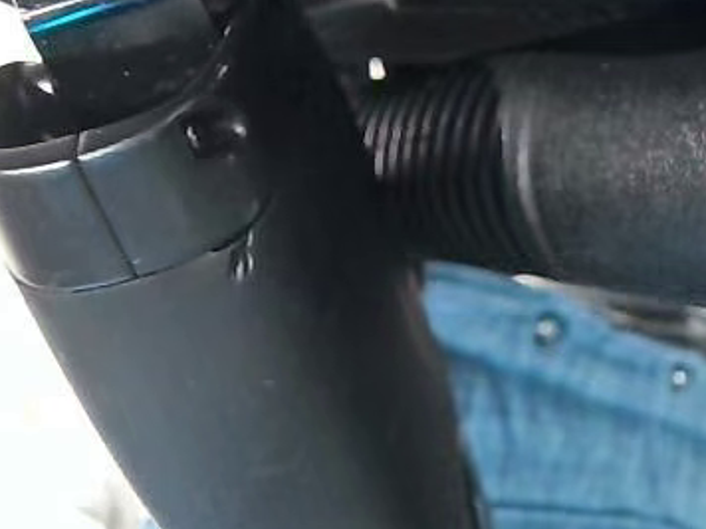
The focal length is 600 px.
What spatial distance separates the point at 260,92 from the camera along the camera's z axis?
6.5 cm

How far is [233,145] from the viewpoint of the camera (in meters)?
0.063

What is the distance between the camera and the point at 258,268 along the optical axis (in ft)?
0.224

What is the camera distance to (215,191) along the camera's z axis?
64 millimetres

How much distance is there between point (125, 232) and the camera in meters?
0.064

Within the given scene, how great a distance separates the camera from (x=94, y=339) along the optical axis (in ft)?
0.233

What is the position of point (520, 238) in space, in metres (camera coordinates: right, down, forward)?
(0.021, -0.003, 0.073)

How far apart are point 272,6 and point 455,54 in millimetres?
24

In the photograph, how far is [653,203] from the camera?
0.201 ft

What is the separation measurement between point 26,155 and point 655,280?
6.8 cm

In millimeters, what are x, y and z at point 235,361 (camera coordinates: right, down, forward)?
(-13, 11, 72)

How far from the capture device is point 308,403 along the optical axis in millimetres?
76

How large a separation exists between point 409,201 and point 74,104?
0.131ft

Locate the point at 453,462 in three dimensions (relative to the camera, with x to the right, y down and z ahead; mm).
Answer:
(16, 31, 93)

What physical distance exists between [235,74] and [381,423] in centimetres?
4.7

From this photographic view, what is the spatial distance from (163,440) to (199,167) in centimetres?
3.6

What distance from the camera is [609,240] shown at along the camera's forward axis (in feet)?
0.217

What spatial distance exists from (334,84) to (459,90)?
16 millimetres
